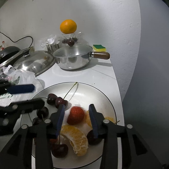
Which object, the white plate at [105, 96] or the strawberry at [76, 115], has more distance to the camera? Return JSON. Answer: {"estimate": "white plate"}
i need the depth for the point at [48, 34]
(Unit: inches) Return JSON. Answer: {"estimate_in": 19.5}
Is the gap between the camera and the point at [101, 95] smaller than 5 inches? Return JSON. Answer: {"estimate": false}
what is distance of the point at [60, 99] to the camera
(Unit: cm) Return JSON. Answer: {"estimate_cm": 15.7}
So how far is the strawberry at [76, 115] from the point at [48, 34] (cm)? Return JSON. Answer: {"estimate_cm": 63.4}
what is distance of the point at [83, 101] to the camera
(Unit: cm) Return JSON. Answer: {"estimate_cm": 18.1}
